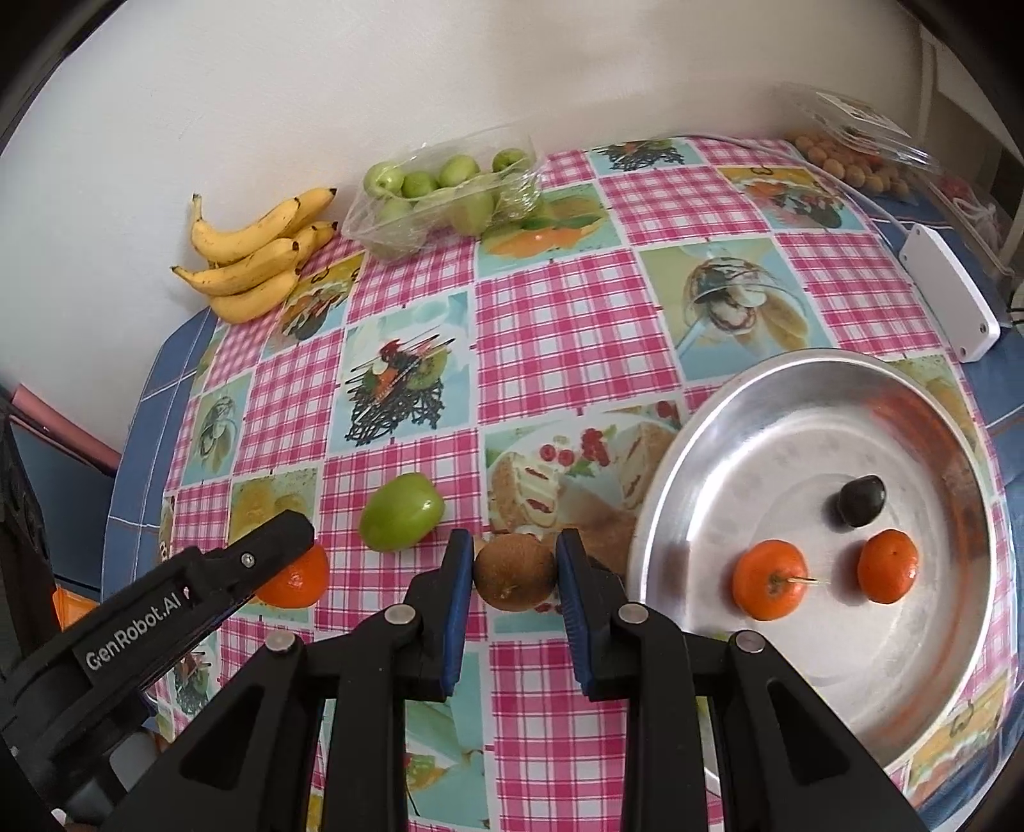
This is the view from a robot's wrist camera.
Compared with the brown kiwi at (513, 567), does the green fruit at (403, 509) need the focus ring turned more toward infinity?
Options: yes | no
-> yes
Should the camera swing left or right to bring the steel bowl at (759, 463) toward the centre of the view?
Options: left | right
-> right
